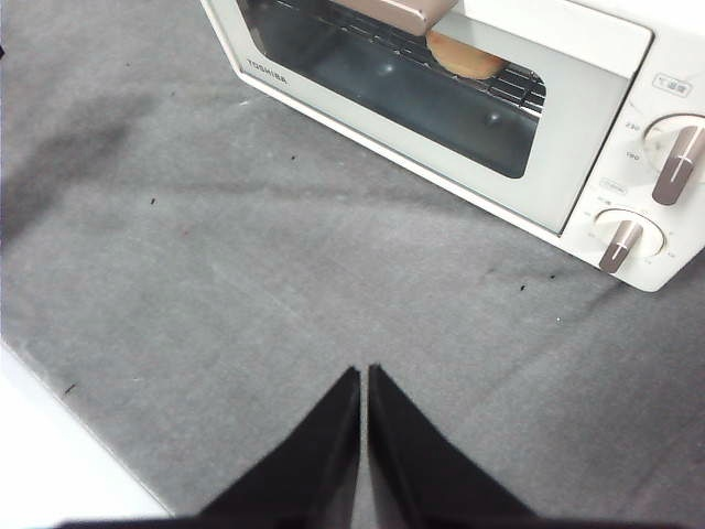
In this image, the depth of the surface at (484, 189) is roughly 34.0 centimeters.
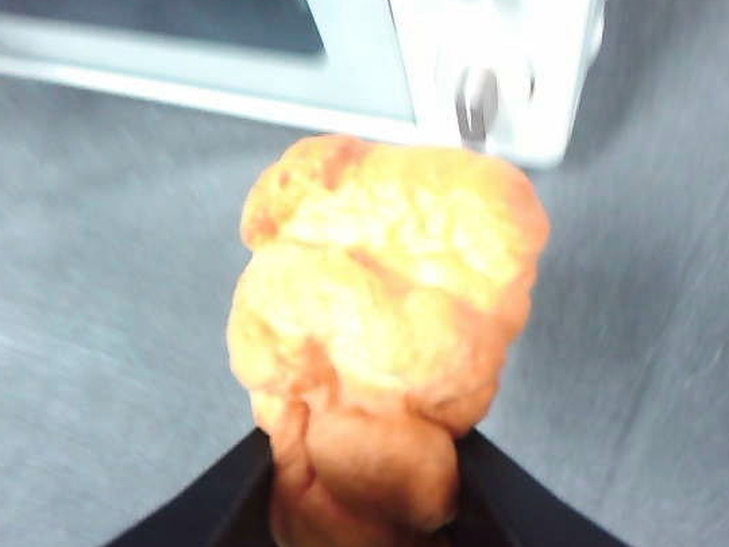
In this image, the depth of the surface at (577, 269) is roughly 28.0 centimeters.
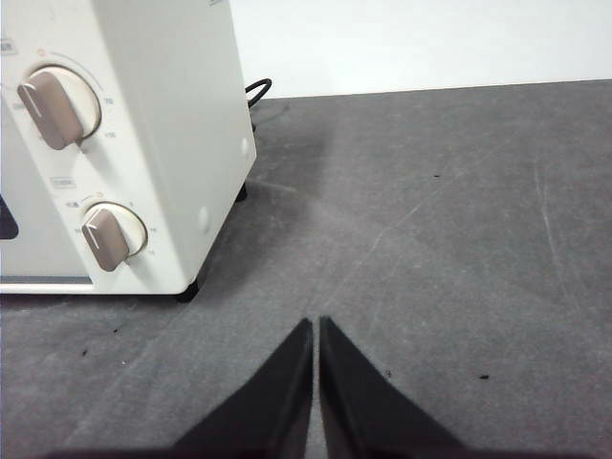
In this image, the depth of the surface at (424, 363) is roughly 25.1 centimeters.
